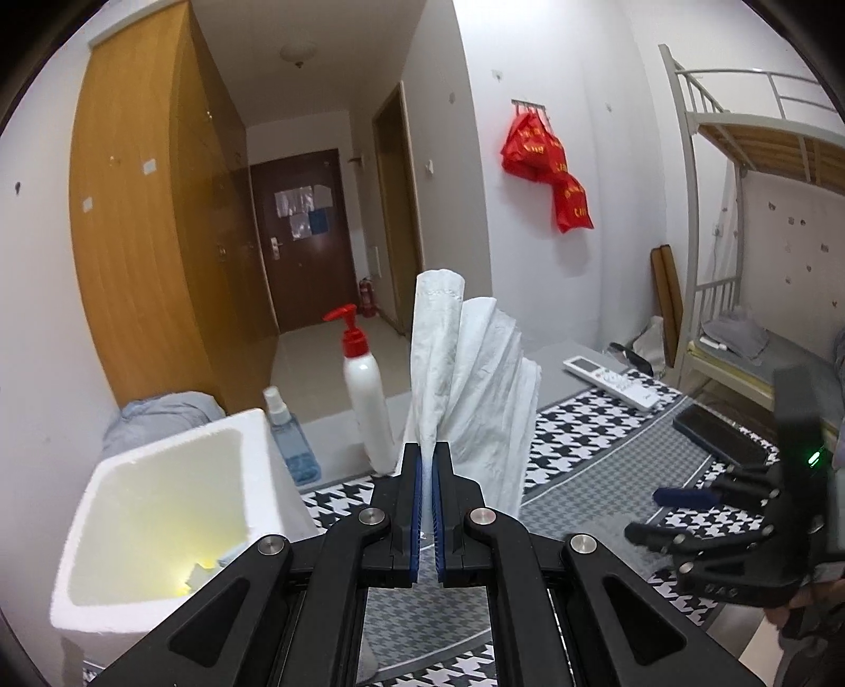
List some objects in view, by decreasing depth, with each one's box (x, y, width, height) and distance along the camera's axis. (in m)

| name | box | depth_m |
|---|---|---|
| red fire extinguisher | [359, 278, 18, 40] | 3.654 |
| brown door | [250, 150, 108, 182] | 3.105 |
| brown door | [373, 88, 49, 245] | 2.425 |
| red plastic bag | [553, 173, 41, 60] | 1.280 |
| red plastic bag | [501, 111, 50, 70] | 1.072 |
| white remote control | [563, 356, 96, 56] | 0.436 |
| white pump bottle | [324, 304, 74, 171] | 0.329 |

